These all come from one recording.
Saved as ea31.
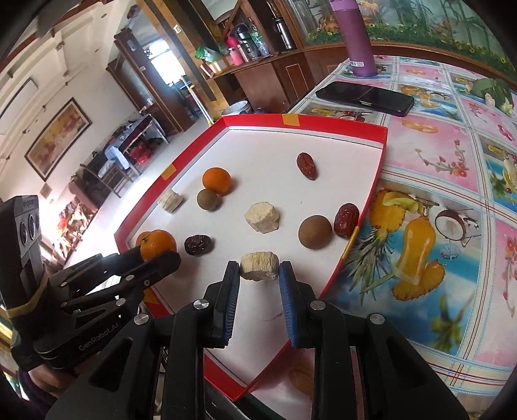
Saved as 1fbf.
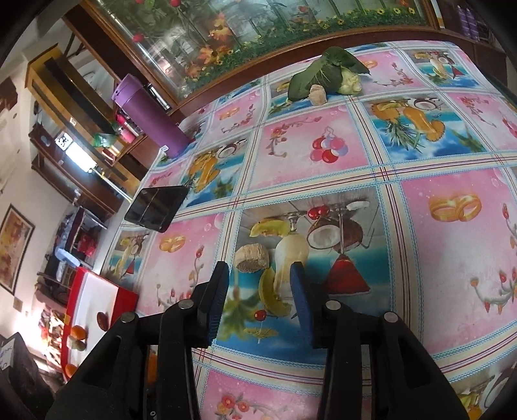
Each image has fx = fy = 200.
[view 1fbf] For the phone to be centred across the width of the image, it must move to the right.
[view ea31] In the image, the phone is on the right.
